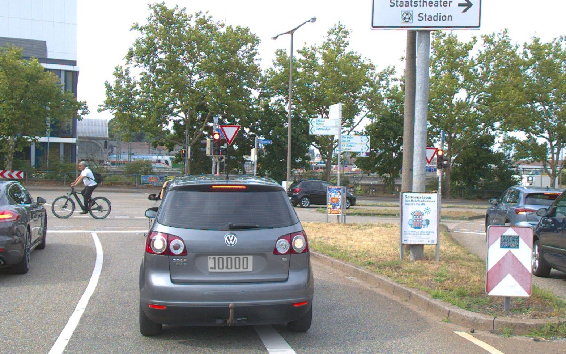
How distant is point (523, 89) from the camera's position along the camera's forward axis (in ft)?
175

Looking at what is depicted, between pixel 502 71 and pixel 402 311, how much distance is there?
50.1m

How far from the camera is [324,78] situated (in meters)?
49.1

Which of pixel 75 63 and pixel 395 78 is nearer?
pixel 395 78

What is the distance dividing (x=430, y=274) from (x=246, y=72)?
35.1 metres

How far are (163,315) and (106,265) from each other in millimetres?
5453

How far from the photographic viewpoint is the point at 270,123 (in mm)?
46529

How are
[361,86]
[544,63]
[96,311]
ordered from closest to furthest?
[96,311], [361,86], [544,63]

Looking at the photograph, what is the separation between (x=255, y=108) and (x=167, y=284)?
41662 millimetres

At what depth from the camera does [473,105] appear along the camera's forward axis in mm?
50063

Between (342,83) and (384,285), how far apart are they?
38533mm

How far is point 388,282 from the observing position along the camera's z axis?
8.34m

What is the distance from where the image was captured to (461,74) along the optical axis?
164 feet

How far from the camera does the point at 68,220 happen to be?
761 inches

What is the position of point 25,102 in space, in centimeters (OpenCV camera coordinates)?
(-1757, -486, 3975)

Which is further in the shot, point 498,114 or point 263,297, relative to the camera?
point 498,114

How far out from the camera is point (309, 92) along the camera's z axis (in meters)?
44.3

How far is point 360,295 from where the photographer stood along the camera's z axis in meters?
7.96

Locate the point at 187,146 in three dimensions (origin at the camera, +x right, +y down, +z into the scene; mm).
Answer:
(-6987, -2154, 42790)

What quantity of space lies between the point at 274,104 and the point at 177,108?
8.14 metres

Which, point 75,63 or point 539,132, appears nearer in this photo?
point 539,132

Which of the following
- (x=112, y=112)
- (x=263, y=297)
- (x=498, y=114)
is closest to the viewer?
(x=263, y=297)

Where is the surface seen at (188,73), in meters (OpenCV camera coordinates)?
(-7.16, -7.45, 44.05)
